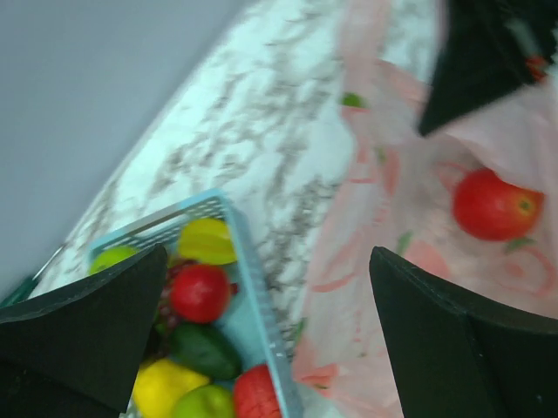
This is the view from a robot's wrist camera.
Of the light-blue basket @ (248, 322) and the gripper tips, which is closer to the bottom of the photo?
the light-blue basket @ (248, 322)

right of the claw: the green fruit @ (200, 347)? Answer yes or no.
no

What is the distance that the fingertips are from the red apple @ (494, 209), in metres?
0.299 m

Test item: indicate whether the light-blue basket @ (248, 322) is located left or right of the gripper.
left

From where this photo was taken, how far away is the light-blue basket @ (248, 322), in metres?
0.448 m

